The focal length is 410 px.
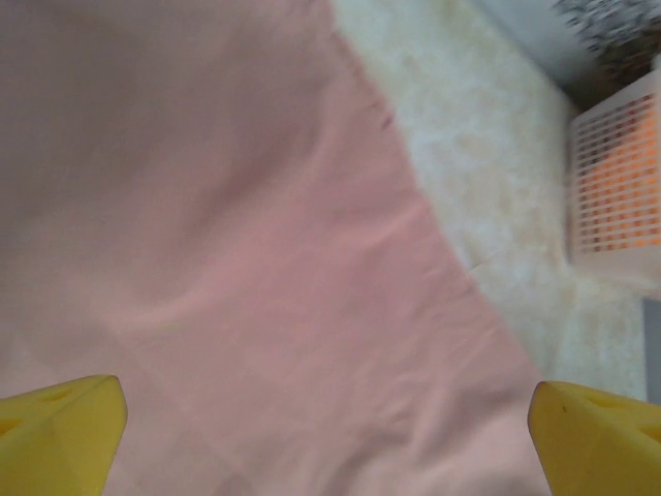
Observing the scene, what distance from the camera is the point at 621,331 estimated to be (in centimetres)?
57.5

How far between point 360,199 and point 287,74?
0.091 metres

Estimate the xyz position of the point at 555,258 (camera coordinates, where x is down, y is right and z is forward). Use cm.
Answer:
(0.8, 26.2, 45.7)

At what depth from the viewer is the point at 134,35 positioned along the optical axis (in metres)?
0.191

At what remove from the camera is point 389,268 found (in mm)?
271

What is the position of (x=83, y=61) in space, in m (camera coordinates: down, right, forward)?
(-0.083, -0.106, 0.177)

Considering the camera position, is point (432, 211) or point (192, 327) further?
point (432, 211)

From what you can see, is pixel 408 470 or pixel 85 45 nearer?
pixel 85 45

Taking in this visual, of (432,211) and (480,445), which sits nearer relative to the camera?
(480,445)

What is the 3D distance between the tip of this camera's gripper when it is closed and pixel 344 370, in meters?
0.150

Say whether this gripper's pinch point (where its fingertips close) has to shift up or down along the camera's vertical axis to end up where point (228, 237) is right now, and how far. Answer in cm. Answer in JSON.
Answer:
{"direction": "up", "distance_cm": 4.2}

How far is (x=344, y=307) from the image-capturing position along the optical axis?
9.75 inches

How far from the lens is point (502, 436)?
286 millimetres

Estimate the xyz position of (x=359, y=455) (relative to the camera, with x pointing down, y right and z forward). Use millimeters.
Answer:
(116, 21, 230)

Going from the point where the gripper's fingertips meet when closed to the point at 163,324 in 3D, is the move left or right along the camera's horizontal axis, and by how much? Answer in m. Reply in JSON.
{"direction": "left", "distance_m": 0.075}

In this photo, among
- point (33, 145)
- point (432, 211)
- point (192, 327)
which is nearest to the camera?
point (33, 145)

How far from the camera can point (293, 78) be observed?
0.814ft

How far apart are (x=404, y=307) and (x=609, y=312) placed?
1.460 ft

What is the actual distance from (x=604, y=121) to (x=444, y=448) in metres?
0.421

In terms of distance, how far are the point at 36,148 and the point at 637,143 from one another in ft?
1.700

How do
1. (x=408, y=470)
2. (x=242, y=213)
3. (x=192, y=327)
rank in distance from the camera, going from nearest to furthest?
(x=192, y=327) → (x=242, y=213) → (x=408, y=470)

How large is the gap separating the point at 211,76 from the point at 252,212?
74 mm

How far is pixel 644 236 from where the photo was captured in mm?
399

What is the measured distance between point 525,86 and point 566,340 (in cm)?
29.0

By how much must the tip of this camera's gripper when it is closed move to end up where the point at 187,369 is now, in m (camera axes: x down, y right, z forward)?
(0.022, -0.066, 0.099)

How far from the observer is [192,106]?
206 millimetres

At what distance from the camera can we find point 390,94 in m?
0.304
